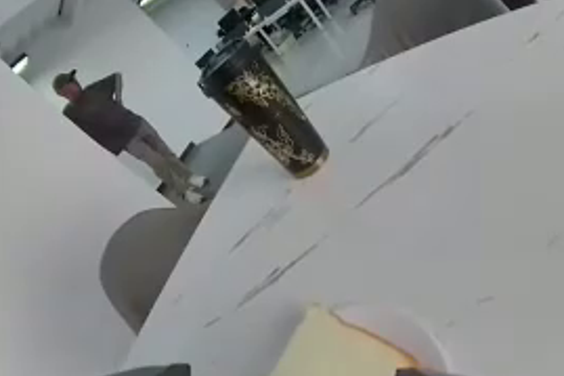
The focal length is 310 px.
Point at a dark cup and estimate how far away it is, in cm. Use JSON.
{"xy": [240, 78], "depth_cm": 33.7}
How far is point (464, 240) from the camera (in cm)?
23.1
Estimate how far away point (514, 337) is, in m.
0.166
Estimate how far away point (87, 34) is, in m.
3.233
